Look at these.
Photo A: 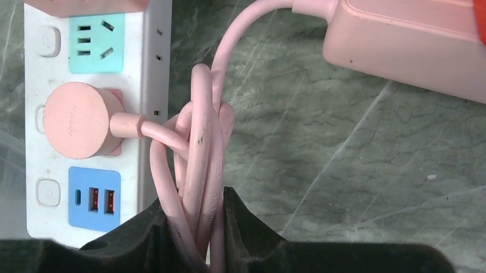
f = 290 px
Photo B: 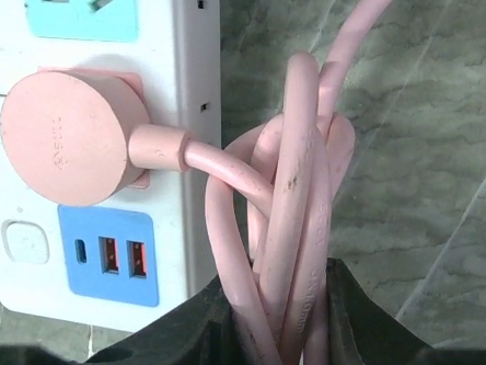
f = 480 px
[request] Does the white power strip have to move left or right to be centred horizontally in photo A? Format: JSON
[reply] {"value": "right"}
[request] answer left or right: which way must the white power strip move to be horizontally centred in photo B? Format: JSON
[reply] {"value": "right"}
